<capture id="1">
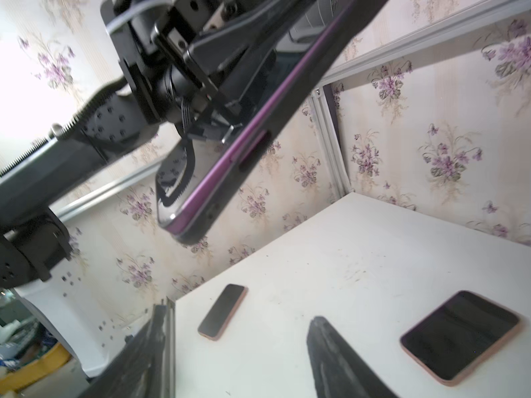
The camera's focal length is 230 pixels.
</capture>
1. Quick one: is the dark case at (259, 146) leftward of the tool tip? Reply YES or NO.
NO
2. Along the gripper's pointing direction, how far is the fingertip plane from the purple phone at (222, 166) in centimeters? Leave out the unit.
2.1
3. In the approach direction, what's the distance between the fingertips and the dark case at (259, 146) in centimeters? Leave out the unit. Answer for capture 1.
2.5
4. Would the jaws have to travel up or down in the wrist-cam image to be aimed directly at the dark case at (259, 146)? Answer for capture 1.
up
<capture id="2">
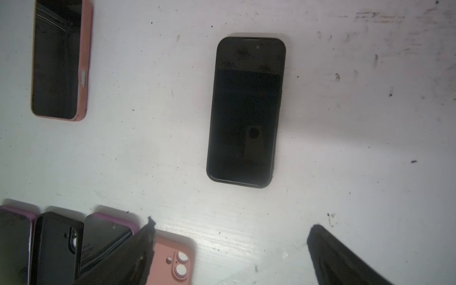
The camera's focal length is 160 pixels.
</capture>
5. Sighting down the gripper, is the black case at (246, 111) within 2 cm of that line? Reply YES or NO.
NO
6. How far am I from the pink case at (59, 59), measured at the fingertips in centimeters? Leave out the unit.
28.4
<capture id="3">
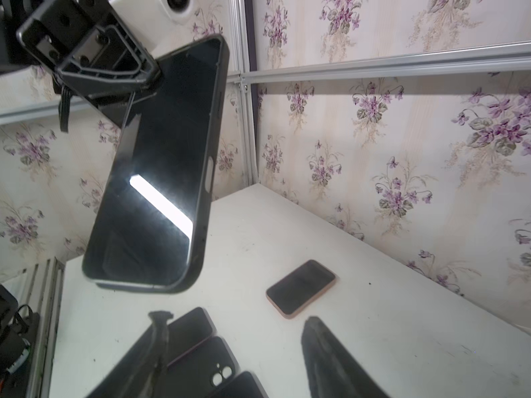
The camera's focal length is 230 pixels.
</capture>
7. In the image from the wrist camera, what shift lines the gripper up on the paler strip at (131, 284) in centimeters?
4.6 to the left and 0.7 up
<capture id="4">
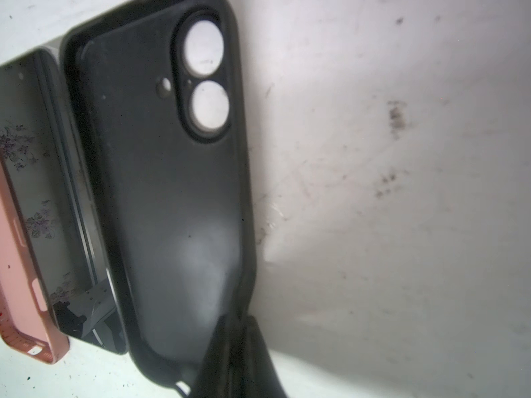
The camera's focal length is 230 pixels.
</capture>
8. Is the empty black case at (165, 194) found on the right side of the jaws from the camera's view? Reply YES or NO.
NO
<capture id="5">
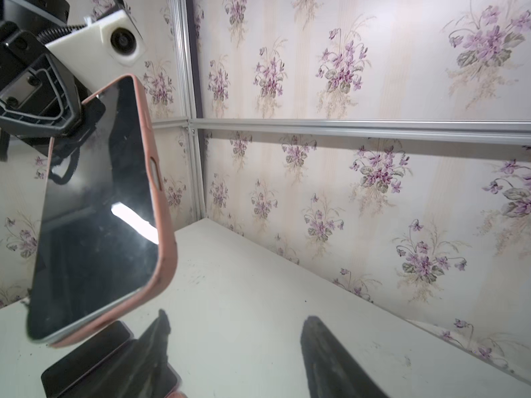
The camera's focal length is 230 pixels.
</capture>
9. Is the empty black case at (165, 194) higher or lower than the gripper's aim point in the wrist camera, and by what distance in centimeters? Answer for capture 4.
4.6 up
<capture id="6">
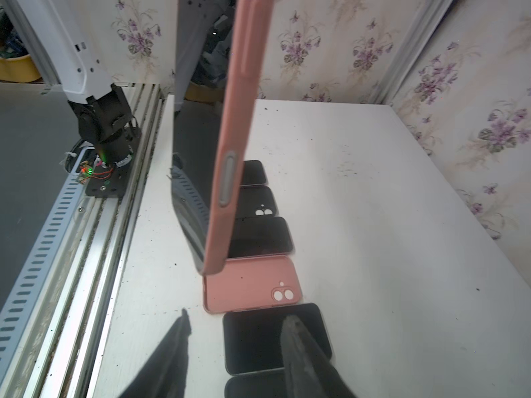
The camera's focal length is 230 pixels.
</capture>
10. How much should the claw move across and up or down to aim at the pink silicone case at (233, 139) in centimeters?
0.1 to the right and 7.1 up
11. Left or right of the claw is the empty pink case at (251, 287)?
right
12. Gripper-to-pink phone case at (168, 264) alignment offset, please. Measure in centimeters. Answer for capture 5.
2.5 to the left and 2.5 up
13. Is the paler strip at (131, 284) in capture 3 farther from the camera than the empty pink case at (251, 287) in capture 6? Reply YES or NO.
NO
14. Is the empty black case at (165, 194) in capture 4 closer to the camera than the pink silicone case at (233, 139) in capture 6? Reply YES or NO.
NO
